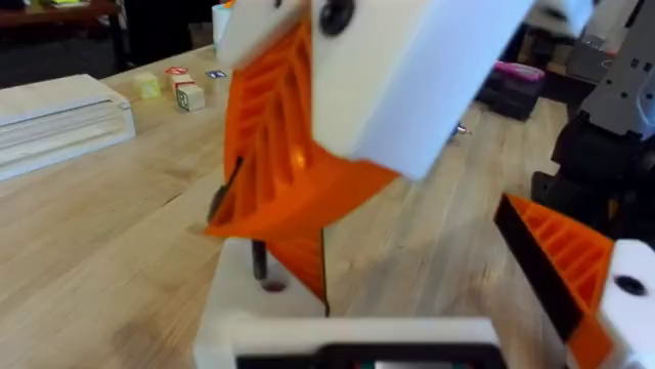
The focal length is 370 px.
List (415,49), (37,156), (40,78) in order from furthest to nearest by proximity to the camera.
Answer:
(40,78), (37,156), (415,49)

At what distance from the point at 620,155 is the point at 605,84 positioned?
0.231 ft

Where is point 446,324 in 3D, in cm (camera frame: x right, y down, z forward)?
(2.6, 2.9, 8.1)

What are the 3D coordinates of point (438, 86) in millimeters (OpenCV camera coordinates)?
(26, -24, 87)

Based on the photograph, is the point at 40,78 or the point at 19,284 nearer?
the point at 19,284

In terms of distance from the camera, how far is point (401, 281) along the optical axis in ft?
1.19

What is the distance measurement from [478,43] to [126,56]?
9.984ft

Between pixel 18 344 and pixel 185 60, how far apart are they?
60.5 centimetres

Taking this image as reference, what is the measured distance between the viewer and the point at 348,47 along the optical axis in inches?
3.55

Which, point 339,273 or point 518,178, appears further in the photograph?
point 518,178

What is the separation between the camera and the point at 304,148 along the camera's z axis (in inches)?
4.32

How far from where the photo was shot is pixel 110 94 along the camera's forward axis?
1.581ft

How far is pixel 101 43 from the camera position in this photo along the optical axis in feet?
10.54

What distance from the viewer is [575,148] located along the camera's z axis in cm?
38.8

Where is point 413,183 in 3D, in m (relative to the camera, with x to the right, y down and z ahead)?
(0.120, -0.006, 0.502)

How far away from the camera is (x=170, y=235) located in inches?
14.66

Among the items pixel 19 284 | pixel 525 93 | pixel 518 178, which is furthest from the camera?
pixel 525 93

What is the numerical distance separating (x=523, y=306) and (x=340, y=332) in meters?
0.34

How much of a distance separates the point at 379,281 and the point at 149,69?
0.59 m

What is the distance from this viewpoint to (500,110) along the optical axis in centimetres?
72.2

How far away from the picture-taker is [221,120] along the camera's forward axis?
0.57 meters

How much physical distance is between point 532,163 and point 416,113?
0.59 meters

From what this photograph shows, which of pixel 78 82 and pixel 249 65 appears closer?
pixel 249 65
